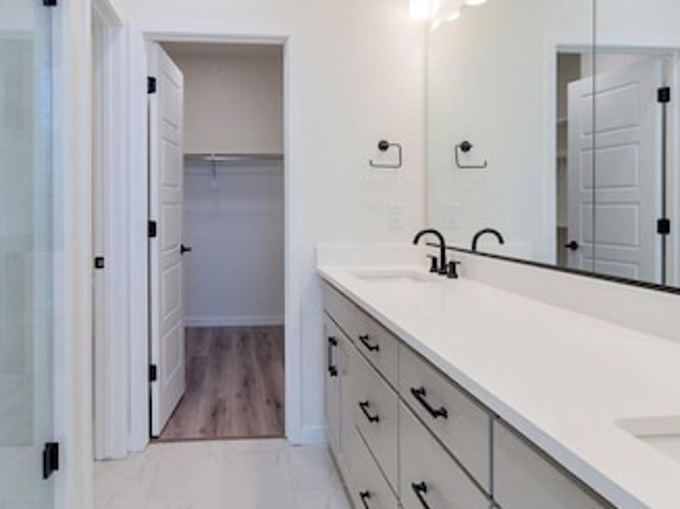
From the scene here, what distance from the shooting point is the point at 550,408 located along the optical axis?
0.85 m

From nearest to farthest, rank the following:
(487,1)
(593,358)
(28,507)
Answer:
1. (593,358)
2. (28,507)
3. (487,1)

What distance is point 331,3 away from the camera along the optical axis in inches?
106

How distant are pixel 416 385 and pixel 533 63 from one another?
4.42ft

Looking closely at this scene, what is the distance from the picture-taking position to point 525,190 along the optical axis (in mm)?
2092

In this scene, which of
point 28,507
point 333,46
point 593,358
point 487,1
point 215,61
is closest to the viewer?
point 593,358

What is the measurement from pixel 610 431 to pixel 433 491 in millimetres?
546

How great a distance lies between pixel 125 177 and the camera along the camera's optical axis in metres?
2.47

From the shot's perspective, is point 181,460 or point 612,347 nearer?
point 612,347

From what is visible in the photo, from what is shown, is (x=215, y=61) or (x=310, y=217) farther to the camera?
(x=215, y=61)

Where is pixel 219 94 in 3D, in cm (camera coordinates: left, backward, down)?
(121, -493, -157)

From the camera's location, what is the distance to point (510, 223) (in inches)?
85.5

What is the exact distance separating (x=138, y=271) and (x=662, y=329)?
216cm

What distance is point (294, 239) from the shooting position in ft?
8.90

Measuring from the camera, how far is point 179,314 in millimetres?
3165

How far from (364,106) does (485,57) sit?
0.69m

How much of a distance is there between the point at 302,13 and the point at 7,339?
207 cm

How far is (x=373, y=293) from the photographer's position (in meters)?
1.91

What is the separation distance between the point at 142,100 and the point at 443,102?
1.51m

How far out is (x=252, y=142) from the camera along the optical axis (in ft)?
16.5

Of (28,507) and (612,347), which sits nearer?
(612,347)

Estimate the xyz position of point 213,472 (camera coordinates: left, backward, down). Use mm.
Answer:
(603, -2406, 1002)

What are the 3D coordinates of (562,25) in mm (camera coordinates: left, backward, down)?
(-735, -1804, -776)
